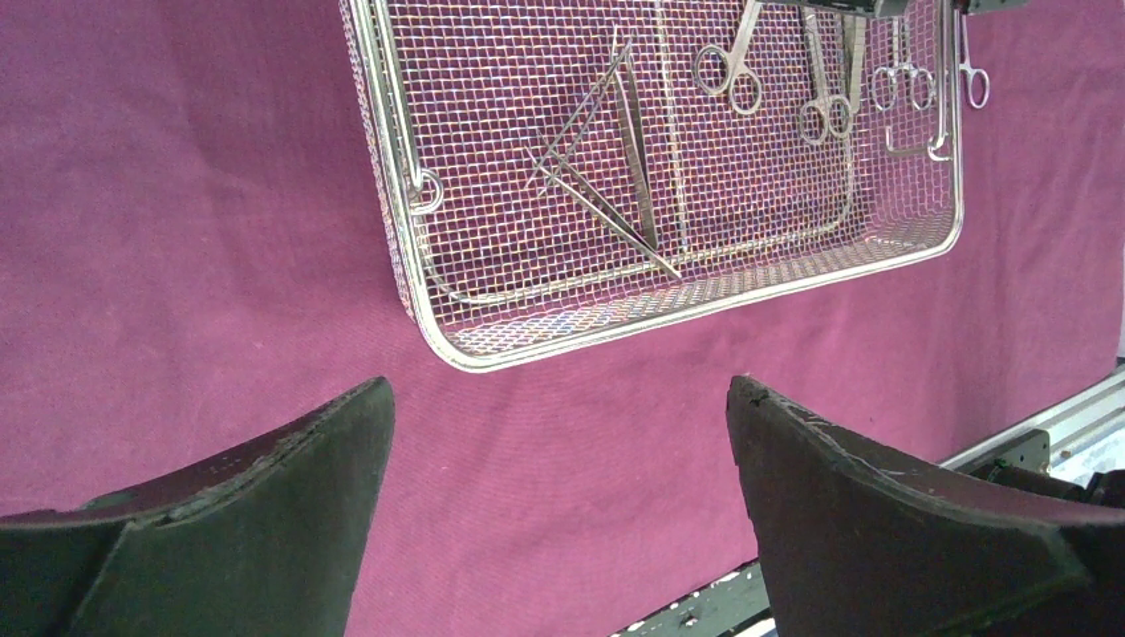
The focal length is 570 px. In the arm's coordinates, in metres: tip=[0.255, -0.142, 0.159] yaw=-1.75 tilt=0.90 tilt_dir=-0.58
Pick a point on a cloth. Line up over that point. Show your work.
Cloth: pixel (200, 311)
Going straight down, the gripper lands at: (466, 352)
Error right in the picture ≈ -0.096 m
Error up in the picture ≈ 0.016 m
Picture right, in the arm's axes = (cos(yaw), sin(yaw)) = (cos(-1.75), sin(-1.75)) = (-0.178, -0.984)
Picture up, in the arm's axes = (-sin(yaw), cos(yaw)) = (0.984, -0.178)
Move = error right × picture right + error up × picture up = -0.096 × (-0.178, -0.984) + 0.016 × (0.984, -0.178) = (0.033, 0.092) m
Target = tip + move = (0.255, -0.142) + (0.033, 0.092) = (0.288, -0.050) m
Distance to move = √(0.033² + 0.092²) = 0.098 m
Lined up already (within 0.02 m)? 0.098 ≥ 0.02, so no
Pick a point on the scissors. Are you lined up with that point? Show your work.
Scissors: pixel (736, 69)
Going straight down, the gripper lands at: (466, 352)
Error right in the picture ≈ 0.187 m
Error up in the picture ≈ 0.156 m
Picture right, in the arm's axes = (cos(yaw), sin(yaw)) = (cos(-1.75), sin(-1.75)) = (-0.178, -0.984)
Picture up, in the arm's axes = (-sin(yaw), cos(yaw)) = (0.984, -0.178)
Move = error right × picture right + error up × picture up = 0.187 × (-0.178, -0.984) + 0.156 × (0.984, -0.178) = (0.120, -0.212) m
Target = tip + move = (0.255, -0.142) + (0.120, -0.212) = (0.375, -0.354) m
Distance to move = √(0.120² + (-0.212)²) = 0.244 m
Lined up (within 0.02 m)? 0.244 ≥ 0.02, so no
